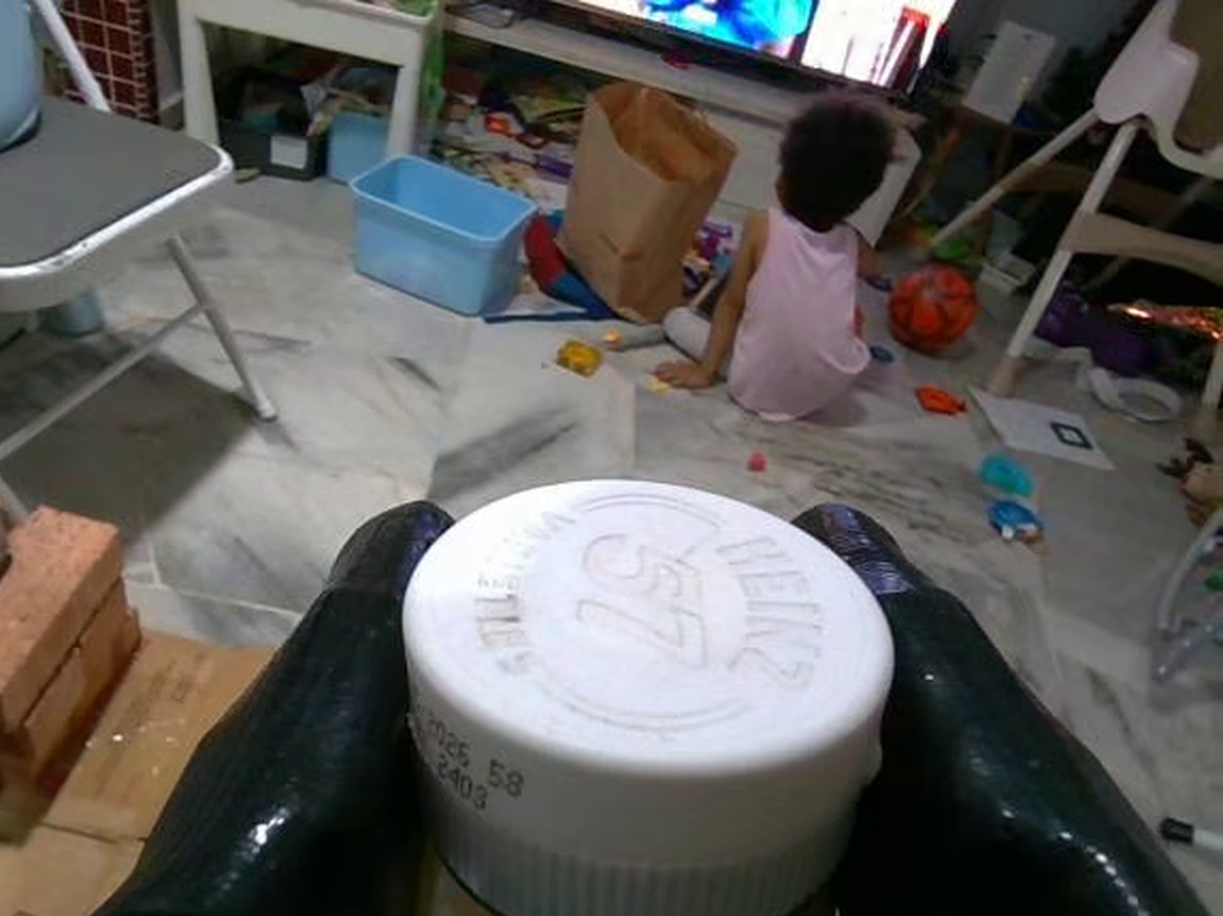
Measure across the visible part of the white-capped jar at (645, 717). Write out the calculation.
True size ~ 3.4 cm
Endpoints: (410, 717), (881, 717)
Apparent size = 881 - 410 = 471 px
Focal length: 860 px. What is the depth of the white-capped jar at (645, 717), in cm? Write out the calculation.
Depth = focal length * true size / apparent size = 860 * 3.4 / 471 = 6.2 cm
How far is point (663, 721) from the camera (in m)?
0.057
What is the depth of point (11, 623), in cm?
74.0
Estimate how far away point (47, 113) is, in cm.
95.8
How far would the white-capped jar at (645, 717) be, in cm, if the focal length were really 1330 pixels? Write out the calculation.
Depth = focal length * true size / apparent size = 1330 * 3.4 / 471 = 9.6 cm
